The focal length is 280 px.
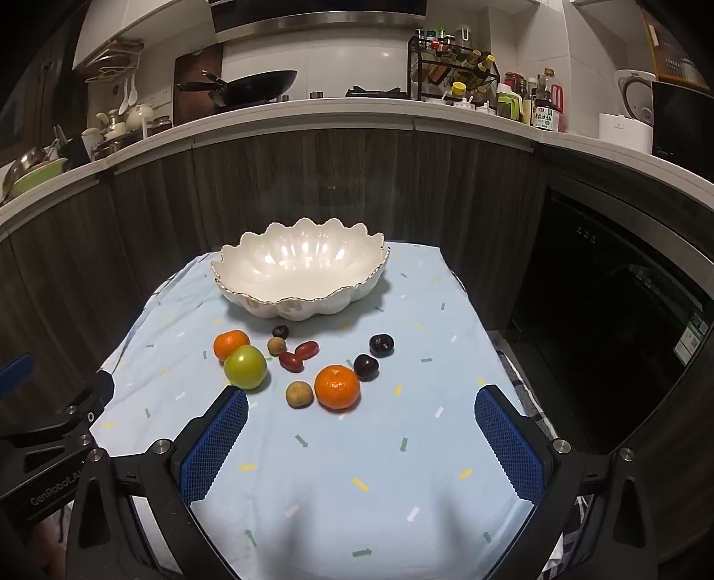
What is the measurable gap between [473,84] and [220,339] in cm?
114.3

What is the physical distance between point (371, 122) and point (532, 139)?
17.23 inches

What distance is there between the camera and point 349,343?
1.139 feet

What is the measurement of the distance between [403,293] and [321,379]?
0.223 metres

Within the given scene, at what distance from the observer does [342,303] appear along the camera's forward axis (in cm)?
34.6

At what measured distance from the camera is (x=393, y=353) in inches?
12.94

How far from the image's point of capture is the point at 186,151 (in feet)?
1.817

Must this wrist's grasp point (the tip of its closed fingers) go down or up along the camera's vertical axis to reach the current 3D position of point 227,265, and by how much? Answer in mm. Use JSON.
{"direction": "up", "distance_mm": 107}

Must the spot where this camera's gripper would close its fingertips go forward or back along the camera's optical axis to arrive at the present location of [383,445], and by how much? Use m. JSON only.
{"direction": "forward", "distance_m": 0.101}

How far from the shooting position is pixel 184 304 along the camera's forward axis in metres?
0.401

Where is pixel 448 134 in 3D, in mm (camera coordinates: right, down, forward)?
(220, -435, 572)

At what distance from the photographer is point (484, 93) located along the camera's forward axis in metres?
0.712

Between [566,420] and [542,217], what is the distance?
57.3 centimetres

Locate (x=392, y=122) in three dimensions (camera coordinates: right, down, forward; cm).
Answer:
(7.4, -44.8, 55.7)

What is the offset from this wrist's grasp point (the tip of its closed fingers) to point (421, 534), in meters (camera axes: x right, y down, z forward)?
(0.046, 0.142, 0.029)

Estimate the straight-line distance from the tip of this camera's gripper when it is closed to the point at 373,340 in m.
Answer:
0.195

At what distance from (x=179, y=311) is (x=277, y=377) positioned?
23.5cm

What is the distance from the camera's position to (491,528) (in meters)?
0.153

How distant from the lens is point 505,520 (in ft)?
0.511

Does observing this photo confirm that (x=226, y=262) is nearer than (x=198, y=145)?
Yes

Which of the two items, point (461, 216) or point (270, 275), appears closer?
point (270, 275)

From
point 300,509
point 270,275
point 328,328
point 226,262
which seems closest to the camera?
point 300,509

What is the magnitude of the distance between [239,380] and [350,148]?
0.584m

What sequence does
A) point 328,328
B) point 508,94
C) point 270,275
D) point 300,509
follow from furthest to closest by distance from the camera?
1. point 508,94
2. point 270,275
3. point 328,328
4. point 300,509

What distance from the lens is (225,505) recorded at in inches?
6.63

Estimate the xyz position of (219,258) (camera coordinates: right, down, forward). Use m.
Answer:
(-0.310, -0.106, 0.541)

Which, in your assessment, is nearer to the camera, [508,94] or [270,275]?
[270,275]
